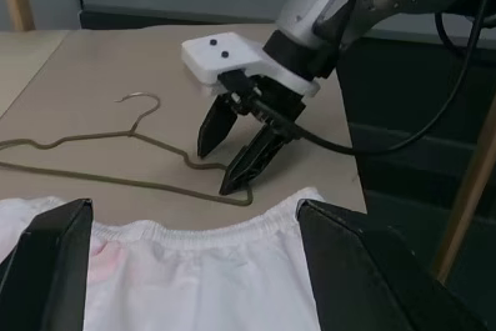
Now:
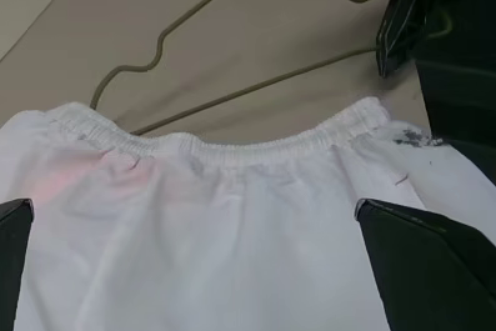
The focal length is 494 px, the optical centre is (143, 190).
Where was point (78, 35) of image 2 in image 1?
[50, 121]
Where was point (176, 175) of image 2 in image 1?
[140, 259]
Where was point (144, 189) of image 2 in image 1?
[111, 273]
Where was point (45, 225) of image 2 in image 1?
hidden
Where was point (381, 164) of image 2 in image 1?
hidden
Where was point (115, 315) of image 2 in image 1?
out of view
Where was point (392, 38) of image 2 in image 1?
moved
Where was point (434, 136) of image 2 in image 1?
hidden
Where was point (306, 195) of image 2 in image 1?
[256, 276]
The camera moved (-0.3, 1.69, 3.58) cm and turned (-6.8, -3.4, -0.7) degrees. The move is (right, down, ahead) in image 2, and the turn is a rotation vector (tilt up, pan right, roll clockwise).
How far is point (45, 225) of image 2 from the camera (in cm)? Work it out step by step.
In image 1: hidden, so can't triangulate
Estimated depth ~ 28.8 cm
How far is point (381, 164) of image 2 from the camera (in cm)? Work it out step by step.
In image 1: hidden, so can't triangulate
Estimated depth ~ 28.1 cm
